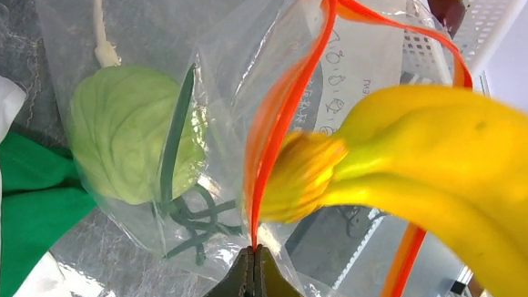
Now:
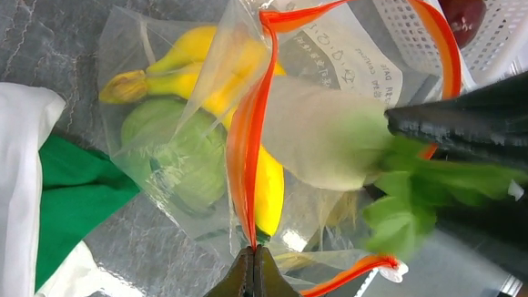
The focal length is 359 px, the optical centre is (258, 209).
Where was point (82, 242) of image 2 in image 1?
[48, 253]
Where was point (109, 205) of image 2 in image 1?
[79, 210]
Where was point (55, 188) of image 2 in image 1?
[17, 193]
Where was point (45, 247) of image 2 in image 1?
[6, 262]
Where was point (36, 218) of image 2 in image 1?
out of view
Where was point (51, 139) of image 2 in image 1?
[9, 137]
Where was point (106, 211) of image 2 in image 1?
[74, 217]
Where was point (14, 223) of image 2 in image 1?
out of view
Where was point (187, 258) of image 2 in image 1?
[164, 263]
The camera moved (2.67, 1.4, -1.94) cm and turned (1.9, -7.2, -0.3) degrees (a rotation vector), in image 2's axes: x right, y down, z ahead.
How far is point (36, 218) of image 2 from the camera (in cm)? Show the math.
Match in image 1: out of view, so can't triangulate
Depth by eye ≈ 23.9 cm
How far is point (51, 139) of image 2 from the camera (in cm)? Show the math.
Match in image 1: (9, 137)
Lens distortion: small
Without the rotation = (9, 137) rotated by (-1.9, 7.2, 0.3) degrees = (72, 153)
Parallax in x = 72 - 51 = 21 px
Pixels from centre = 72 - 258 = -186 px
Depth = (focal length * move right - pixels from centre * move ahead) / parallax = (359 * 2.67 - (-186) * (-1.94)) / 21 = (958.53 - 360.84) / 21 = 597.69 / 21 = 28.5 cm
